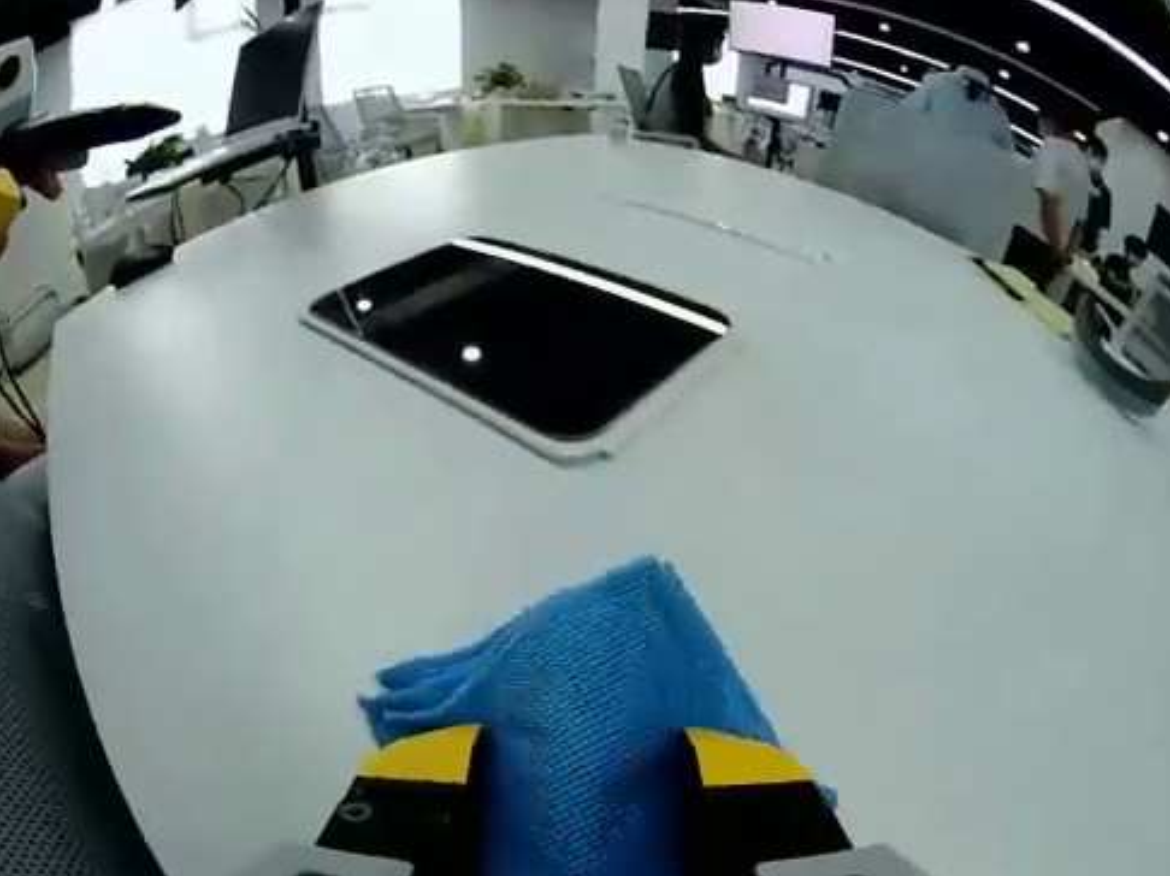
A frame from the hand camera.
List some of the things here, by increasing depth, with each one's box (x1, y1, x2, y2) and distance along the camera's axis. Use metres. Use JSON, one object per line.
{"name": "gray mesh chair", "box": [616, 65, 650, 130], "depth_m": 1.701}
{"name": "gray mesh chair", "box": [354, 87, 443, 159], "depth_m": 2.990}
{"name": "green potted plant", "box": [474, 63, 527, 96], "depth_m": 2.994}

